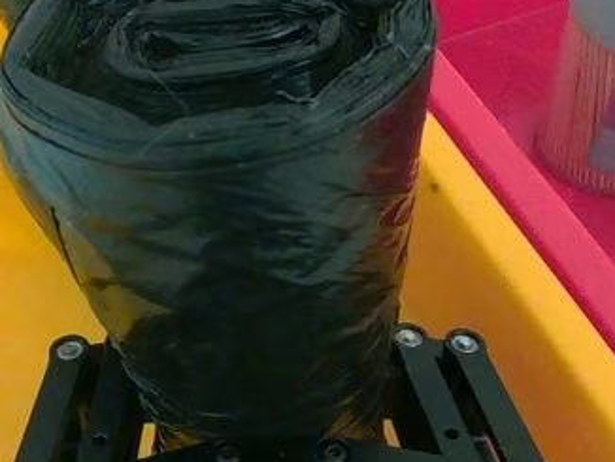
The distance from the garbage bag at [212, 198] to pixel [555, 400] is 4.4 inches.
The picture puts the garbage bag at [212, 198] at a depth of 3.2 inches.
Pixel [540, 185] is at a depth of 7.3 inches.
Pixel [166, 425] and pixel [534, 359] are 3.3 inches apart.
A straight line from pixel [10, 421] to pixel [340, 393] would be 5.9 inches long.
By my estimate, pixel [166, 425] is 5.0 inches from the camera.
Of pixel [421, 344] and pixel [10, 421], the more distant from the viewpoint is pixel [10, 421].
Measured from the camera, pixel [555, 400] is 6.5 inches away.
